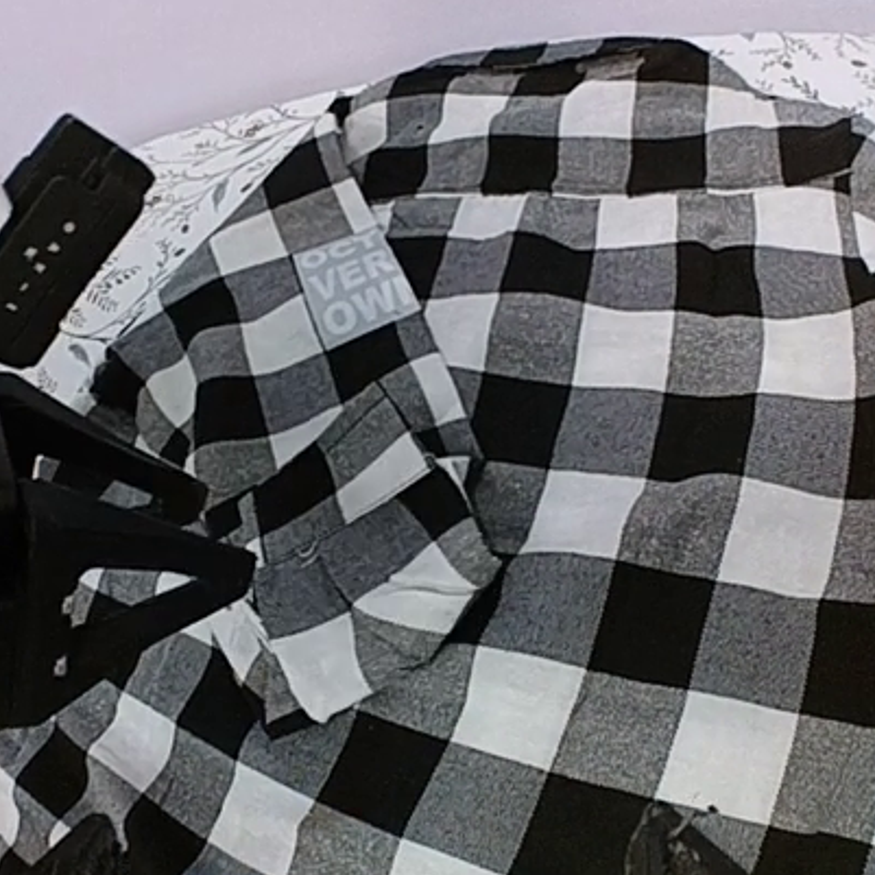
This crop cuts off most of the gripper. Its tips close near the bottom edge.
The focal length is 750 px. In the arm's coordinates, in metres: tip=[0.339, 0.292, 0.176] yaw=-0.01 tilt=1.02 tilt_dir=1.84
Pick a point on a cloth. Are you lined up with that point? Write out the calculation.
Cloth: at (684, 334)
Where the gripper would land if lowered straight down: (578, 844)
Gap right in the image ≈ 0.073 m
Gap up in the image ≈ 0.189 m
Image right, in the arm's axes = (cos(yaw), sin(yaw)) = (cos(-0.01), sin(-0.01)) = (1.000, -0.010)
Image up, in the arm's axes = (-sin(yaw), cos(yaw)) = (0.010, 1.000)
Move = gap right × image right + gap up × image up = 0.073 × (1.000, -0.010) + 0.189 × (0.010, 1.000) = (0.075, 0.188) m
Target = tip + move = (0.339, 0.292) + (0.075, 0.188) = (0.414, 0.480) m
Distance to move = √(0.075² + 0.188²) = 0.202 m
Lined up (within 0.02 m)? 0.202 ≥ 0.02, so no
